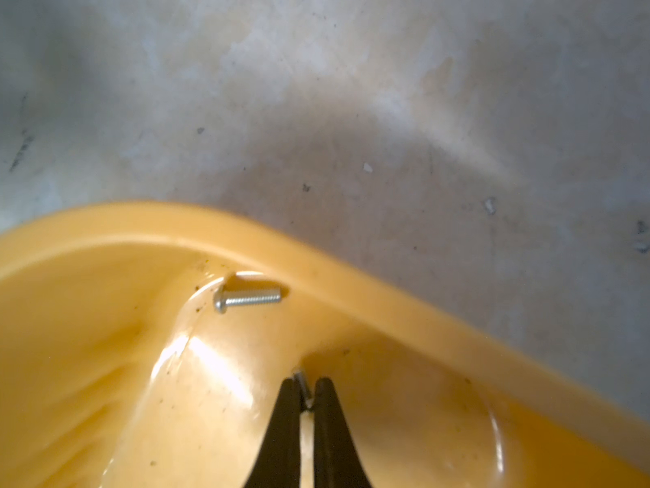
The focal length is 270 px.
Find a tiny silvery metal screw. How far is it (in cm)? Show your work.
Pixel: (252, 297)
Edges: (213, 301), (277, 288)
Size in the image = sqrt((277 - 213)^2 + (301 - 288)^2) = 65 px
Actual size: about 2.3 cm
Distance from the camera = focal length * actual size / size in the image = 270 * 2.3 / 65 = 9.6 cm
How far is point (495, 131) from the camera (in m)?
0.099
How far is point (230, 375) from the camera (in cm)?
10.2
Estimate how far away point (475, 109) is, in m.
0.099
